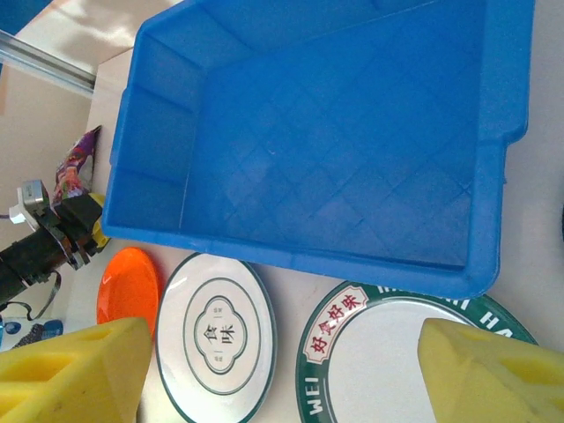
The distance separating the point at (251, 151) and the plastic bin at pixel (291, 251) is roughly 190 millimetres.
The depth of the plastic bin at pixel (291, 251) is 218 millimetres.
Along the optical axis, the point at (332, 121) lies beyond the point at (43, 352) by 251 millimetres.
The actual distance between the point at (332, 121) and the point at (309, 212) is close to 88 millimetres.
